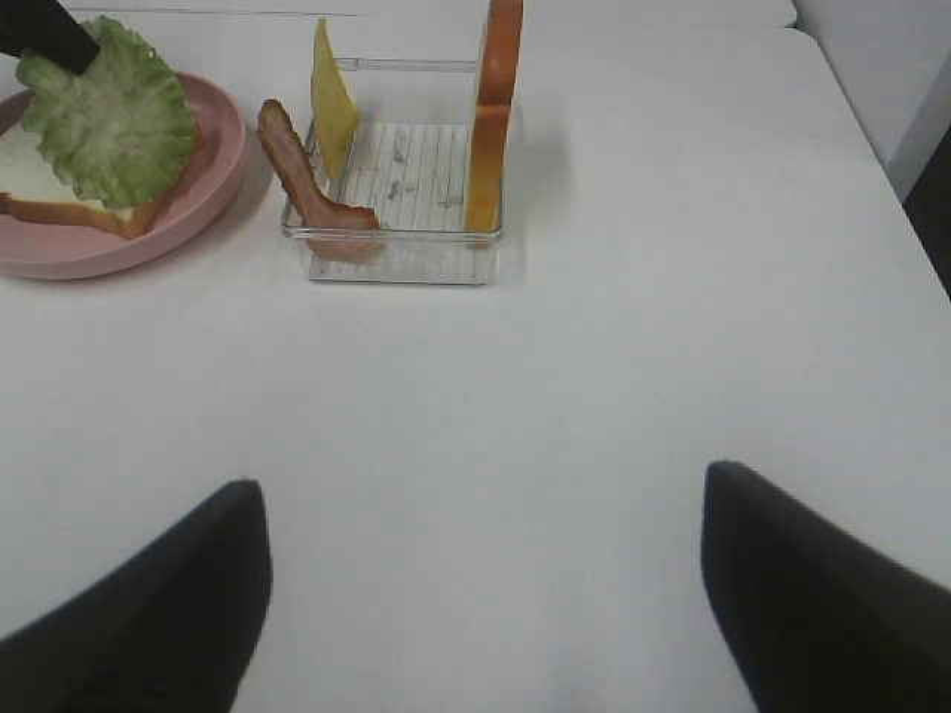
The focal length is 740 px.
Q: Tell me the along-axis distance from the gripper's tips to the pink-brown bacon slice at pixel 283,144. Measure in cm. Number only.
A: 35.0
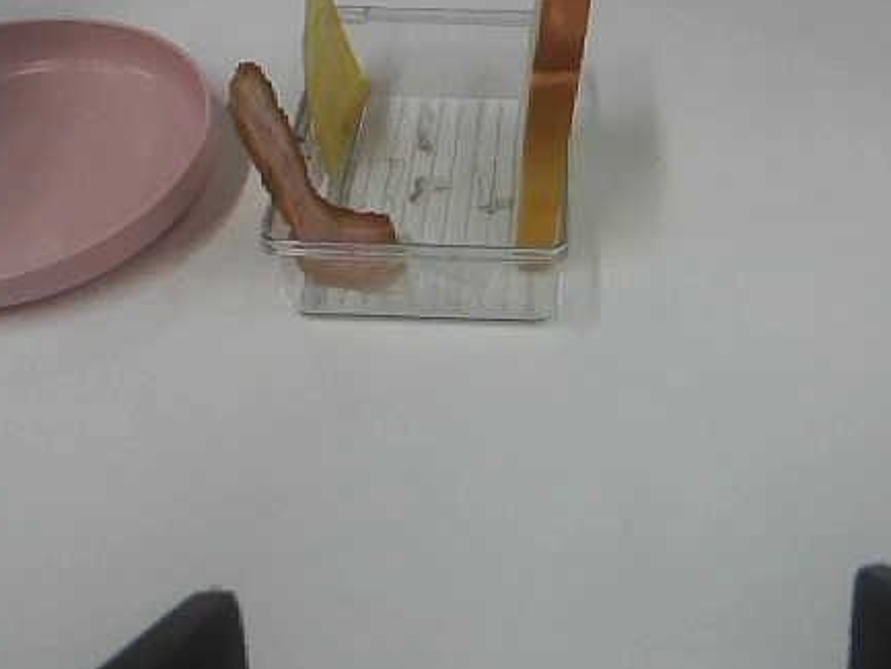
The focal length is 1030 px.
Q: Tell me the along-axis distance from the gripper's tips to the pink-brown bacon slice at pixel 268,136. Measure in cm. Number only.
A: 35.1
